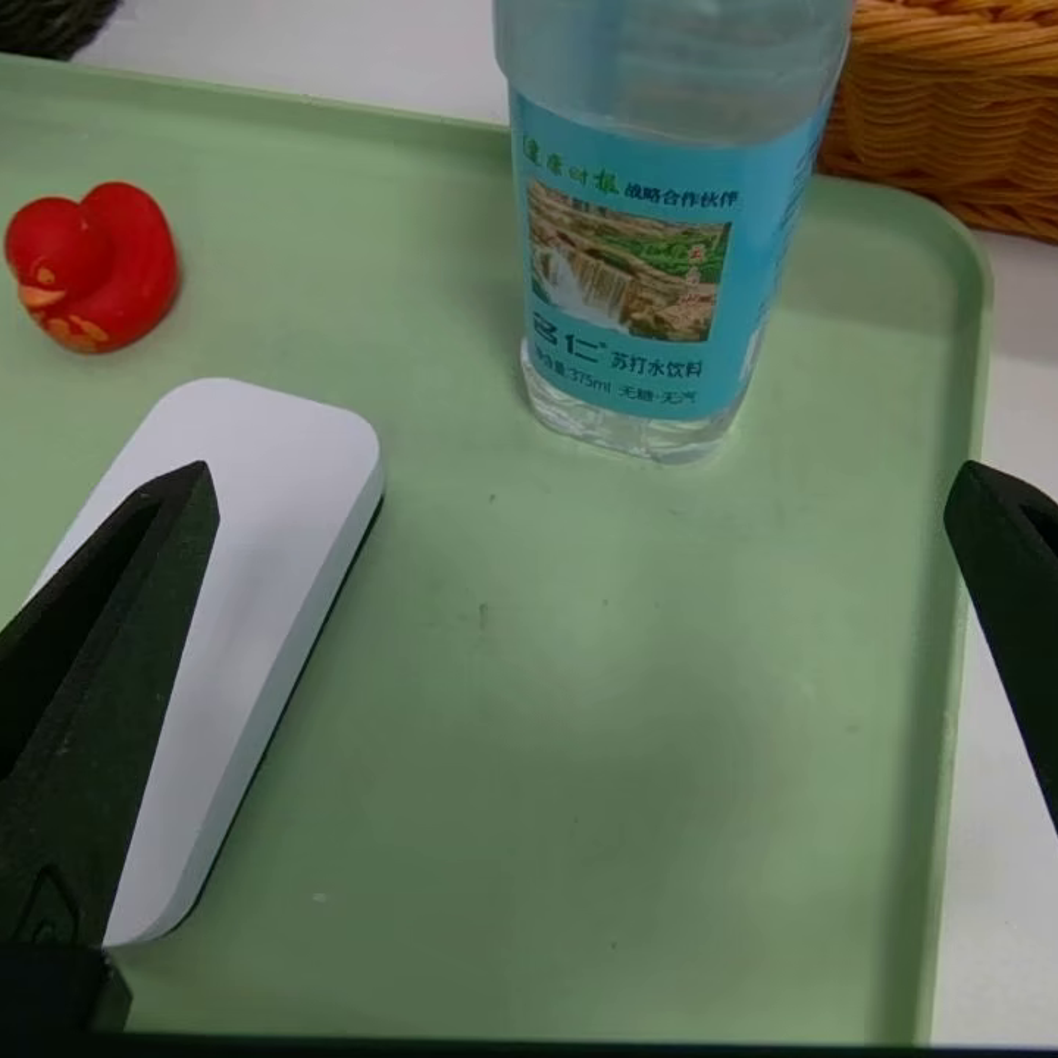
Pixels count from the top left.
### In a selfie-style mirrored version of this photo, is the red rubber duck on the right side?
yes

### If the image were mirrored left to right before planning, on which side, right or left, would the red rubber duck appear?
right

